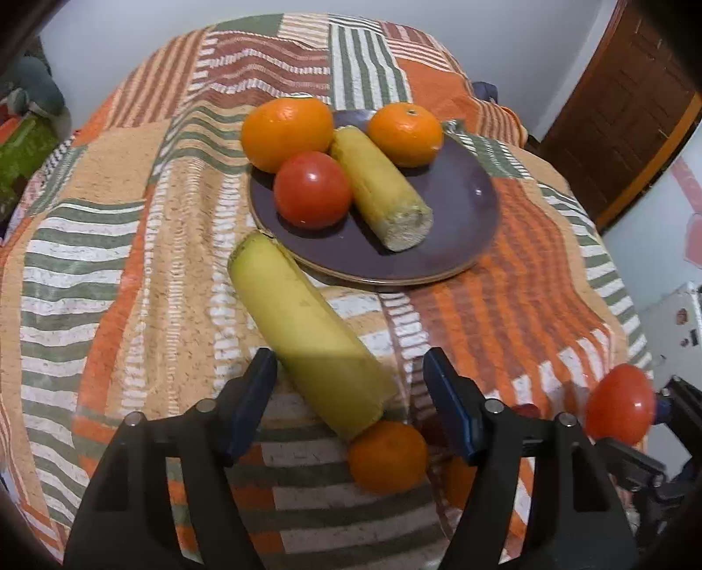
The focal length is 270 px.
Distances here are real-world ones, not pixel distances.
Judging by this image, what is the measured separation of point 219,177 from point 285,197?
83 millimetres

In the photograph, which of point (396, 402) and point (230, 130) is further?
point (230, 130)

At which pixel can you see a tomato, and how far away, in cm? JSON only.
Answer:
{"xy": [312, 189], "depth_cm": 13.9}

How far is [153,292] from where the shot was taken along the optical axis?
13.0 cm

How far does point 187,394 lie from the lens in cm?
11.3

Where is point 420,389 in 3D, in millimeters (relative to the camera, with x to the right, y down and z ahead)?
(34, 53, 125)

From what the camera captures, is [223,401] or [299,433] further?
[299,433]

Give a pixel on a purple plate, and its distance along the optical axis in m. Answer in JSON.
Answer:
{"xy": [460, 211], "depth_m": 0.189}

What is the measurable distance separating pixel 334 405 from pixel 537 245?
195mm

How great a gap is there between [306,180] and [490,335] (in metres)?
0.137

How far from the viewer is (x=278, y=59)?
25.4 centimetres

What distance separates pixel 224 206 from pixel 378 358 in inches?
5.62

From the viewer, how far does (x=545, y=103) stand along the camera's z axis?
1.250 metres

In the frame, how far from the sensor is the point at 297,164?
142 millimetres

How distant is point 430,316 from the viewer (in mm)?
140

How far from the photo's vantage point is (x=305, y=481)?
3.82 inches

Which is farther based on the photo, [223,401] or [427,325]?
[427,325]

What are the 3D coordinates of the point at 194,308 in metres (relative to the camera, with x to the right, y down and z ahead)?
(-0.088, 0.015, 0.132)

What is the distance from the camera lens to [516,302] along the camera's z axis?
158 millimetres
